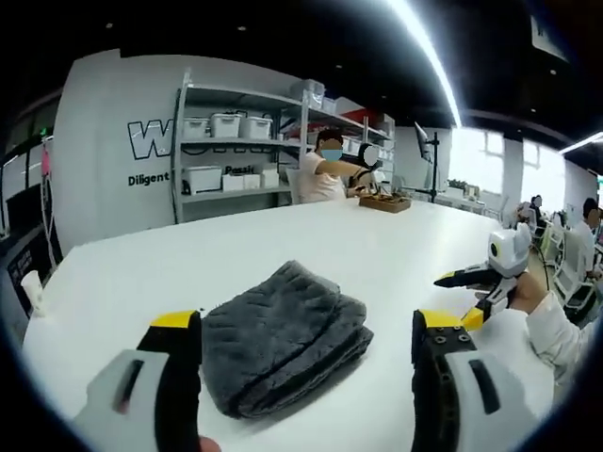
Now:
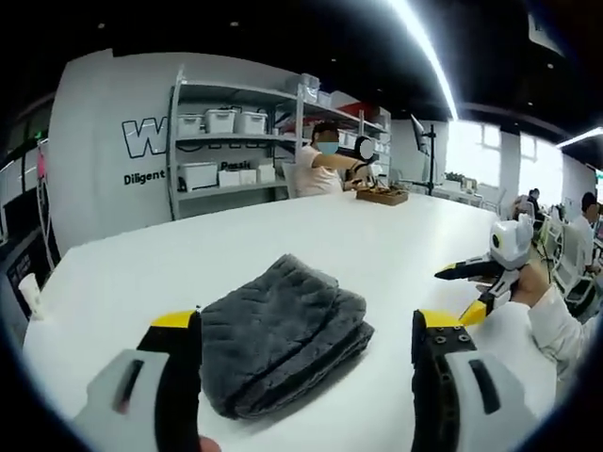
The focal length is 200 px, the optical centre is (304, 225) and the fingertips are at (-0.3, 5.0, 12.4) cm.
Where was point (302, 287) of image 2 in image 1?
[306, 292]
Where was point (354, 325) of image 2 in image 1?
[354, 329]
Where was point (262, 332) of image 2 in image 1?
[265, 336]
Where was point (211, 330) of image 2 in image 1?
[216, 333]
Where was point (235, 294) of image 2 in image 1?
[240, 298]
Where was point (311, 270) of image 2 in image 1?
[315, 277]
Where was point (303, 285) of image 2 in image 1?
[307, 291]
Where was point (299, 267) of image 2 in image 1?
[303, 274]
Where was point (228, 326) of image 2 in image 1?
[233, 328]
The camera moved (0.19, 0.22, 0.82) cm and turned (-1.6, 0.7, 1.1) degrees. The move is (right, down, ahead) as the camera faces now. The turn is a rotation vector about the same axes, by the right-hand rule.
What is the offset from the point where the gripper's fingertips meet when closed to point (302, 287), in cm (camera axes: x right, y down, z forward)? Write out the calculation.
In image 1: (306, 292)
Lens distortion: small
Without the rotation = (306, 292) rotated by (1.6, -0.7, -1.1) degrees = (305, 286)
Disparity in x = 305 - 302 = 3 px, too small to triangulate
Estimated depth ≈ 18.0 cm
Right of the camera ≈ -0.2 cm
Down from the camera ≈ 5.8 cm
From the fingertips = (right, down, depth) - fingertips = (-0.2, 5.8, 18.0) - (-0.3, 5.0, 12.4) = (0.1, 0.8, 5.6) cm
Would closing now pinch that exact spot? no
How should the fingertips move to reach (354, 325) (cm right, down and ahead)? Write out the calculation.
In image 1: (354, 329)
Lens distortion: too large to triangulate
Estimated depth ≈ 16.5 cm
Right of the camera ≈ 4.7 cm
Down from the camera ≈ 9.3 cm
From the fingertips = (right, down, depth) - fingertips = (4.7, 9.3, 16.5) - (-0.3, 5.0, 12.4) = (5.0, 4.3, 4.1) cm
Would closing now pinch that exact spot? no
